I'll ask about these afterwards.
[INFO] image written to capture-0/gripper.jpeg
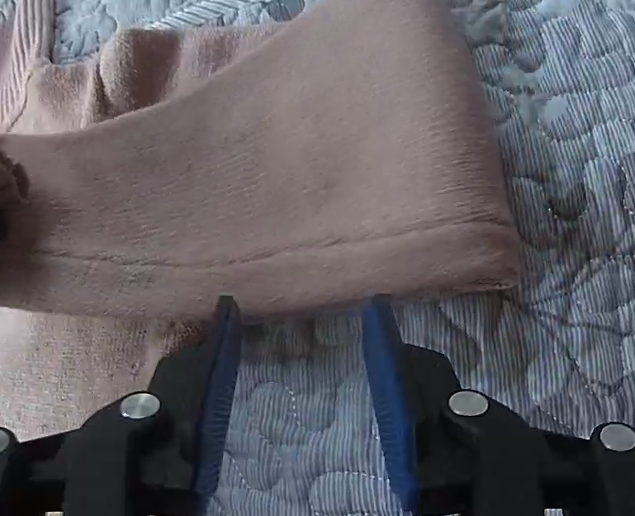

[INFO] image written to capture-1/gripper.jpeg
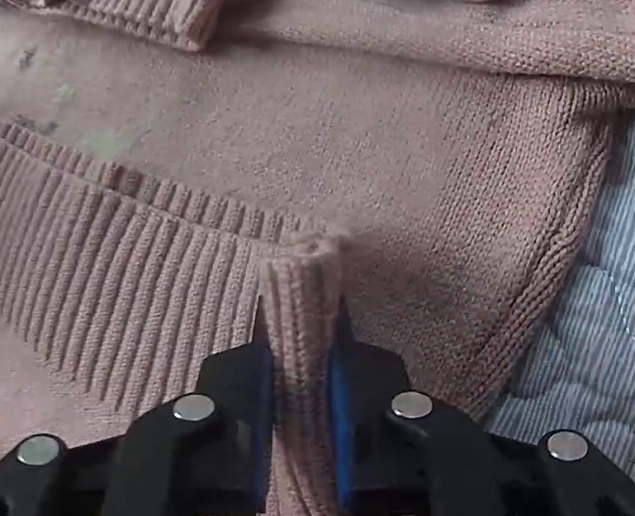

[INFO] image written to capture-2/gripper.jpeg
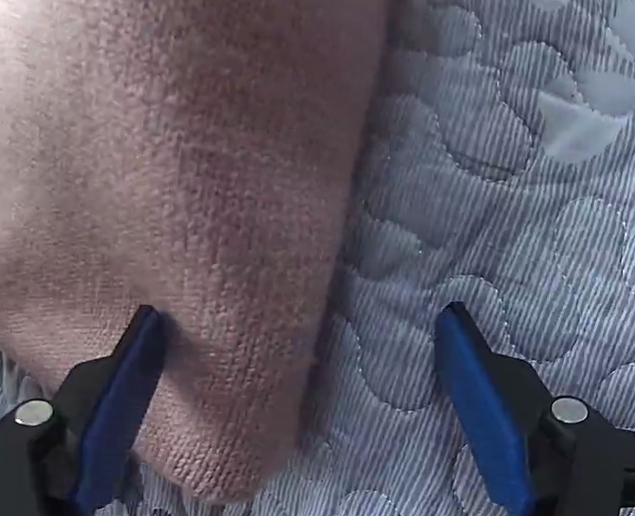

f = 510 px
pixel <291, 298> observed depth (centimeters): 11.6
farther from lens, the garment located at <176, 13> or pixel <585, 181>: pixel <585, 181>
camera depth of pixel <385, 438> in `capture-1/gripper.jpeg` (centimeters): 8.1
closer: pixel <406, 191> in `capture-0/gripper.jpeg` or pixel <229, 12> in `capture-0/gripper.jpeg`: pixel <406, 191> in `capture-0/gripper.jpeg`
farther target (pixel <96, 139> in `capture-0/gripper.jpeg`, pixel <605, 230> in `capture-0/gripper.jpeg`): pixel <96, 139> in `capture-0/gripper.jpeg`
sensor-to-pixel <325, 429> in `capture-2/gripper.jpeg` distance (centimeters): 14.2
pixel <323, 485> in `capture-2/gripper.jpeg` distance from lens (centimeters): 14.1
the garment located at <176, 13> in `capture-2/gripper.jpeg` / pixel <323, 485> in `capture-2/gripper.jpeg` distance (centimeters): 13.1
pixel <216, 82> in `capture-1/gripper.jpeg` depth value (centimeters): 19.1
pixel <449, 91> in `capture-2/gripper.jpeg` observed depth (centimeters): 13.0
